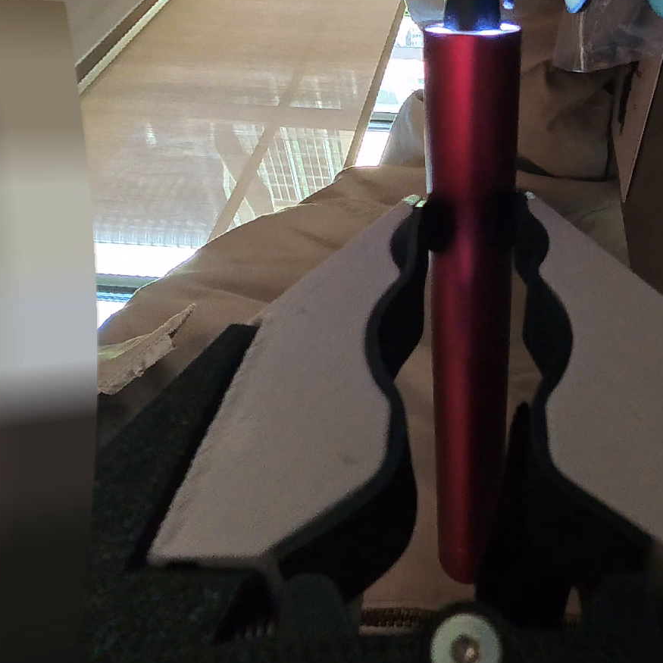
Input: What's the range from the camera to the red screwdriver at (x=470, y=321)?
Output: ~13.9 centimeters
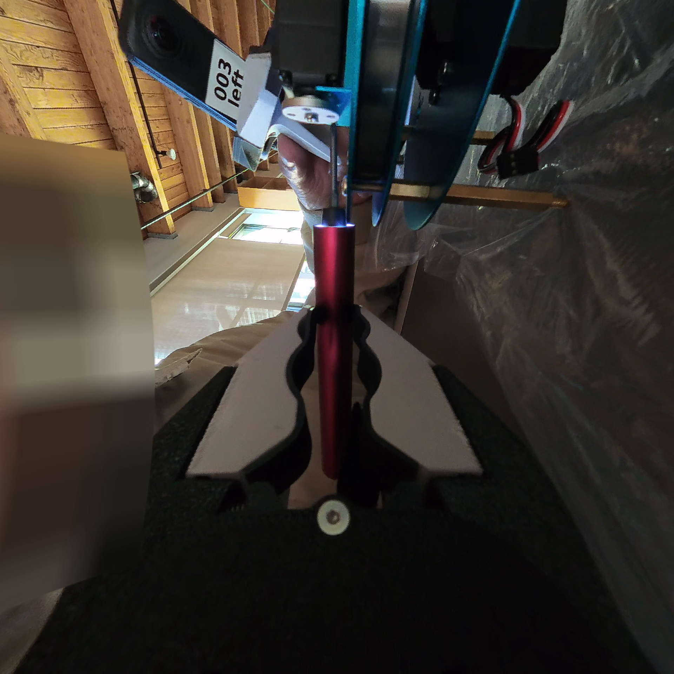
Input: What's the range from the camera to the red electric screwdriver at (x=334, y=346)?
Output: ~14.9 centimeters
